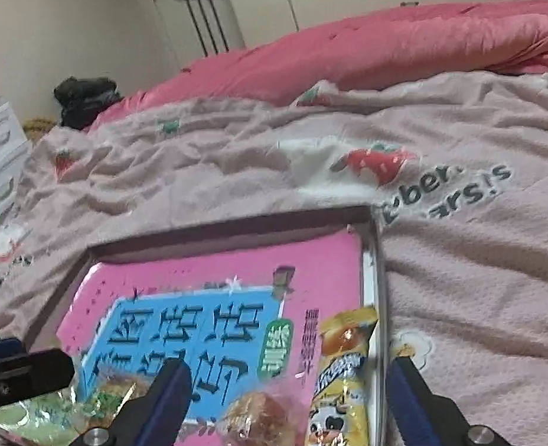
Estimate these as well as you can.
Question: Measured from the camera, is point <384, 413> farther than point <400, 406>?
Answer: Yes.

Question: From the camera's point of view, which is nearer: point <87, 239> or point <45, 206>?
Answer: Point <87, 239>.

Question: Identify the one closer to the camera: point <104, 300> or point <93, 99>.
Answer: Point <104, 300>.

